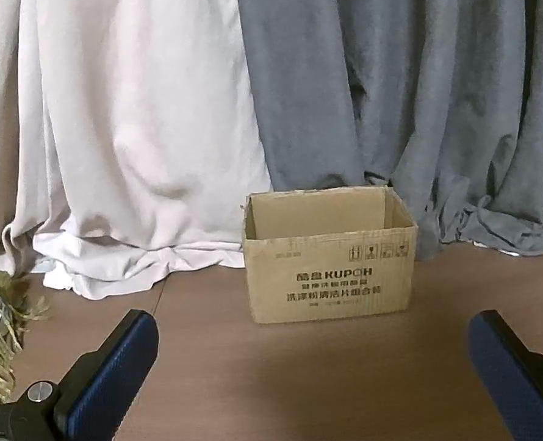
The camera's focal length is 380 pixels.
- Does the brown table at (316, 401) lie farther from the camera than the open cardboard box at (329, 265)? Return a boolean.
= False
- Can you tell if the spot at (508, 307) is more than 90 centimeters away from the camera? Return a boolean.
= False
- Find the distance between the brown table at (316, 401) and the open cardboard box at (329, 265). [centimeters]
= 17.6
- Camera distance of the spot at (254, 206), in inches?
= 23.8
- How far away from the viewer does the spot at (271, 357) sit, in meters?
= 0.485
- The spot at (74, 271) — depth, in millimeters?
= 627
